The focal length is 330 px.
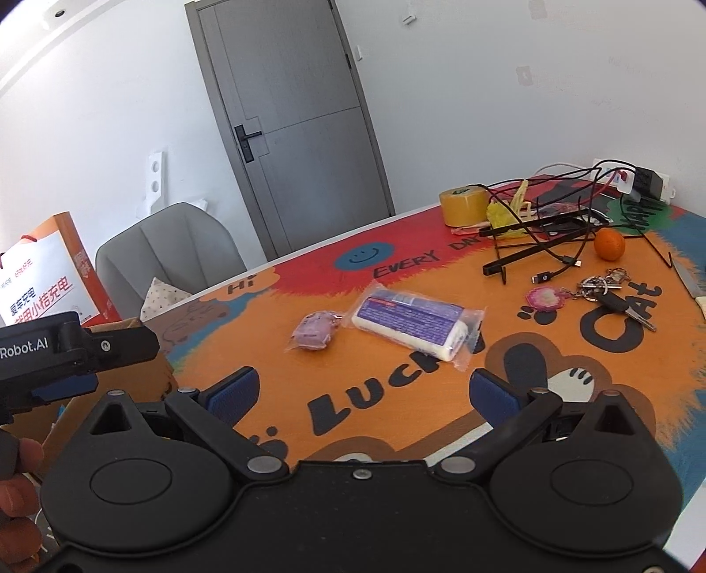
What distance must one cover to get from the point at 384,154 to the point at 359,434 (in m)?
1.91

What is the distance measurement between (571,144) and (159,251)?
1211 millimetres

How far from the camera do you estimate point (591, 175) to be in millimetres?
527

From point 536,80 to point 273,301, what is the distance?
80.1 centimetres

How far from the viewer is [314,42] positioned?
1.55 meters

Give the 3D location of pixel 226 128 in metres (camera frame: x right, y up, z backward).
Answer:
(-0.791, 0.943, -1.633)

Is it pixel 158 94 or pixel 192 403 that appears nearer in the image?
pixel 192 403

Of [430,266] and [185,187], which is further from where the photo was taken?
[185,187]

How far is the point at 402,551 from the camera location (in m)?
0.04

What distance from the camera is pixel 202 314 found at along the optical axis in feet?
1.62

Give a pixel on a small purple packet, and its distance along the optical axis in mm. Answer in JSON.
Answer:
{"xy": [316, 331], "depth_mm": 324}

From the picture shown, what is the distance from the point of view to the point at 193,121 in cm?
155.0

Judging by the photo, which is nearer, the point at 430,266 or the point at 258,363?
the point at 258,363

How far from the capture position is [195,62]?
139.4cm

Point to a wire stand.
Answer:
(542, 233)

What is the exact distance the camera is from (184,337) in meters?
0.44

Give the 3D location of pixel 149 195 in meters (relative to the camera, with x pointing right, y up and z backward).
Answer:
(-1.241, 0.559, -1.578)

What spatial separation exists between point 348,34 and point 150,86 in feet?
4.01

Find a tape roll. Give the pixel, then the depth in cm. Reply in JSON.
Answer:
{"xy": [463, 204], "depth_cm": 49.5}

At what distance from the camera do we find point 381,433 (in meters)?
0.23
